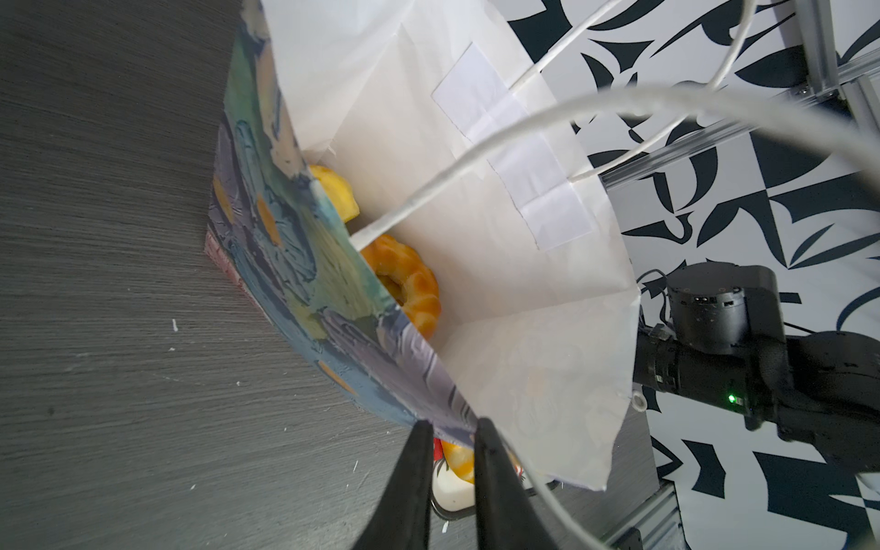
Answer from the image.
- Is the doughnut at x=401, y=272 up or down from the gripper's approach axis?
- Down.
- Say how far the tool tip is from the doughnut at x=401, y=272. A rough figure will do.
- 21 centimeters.
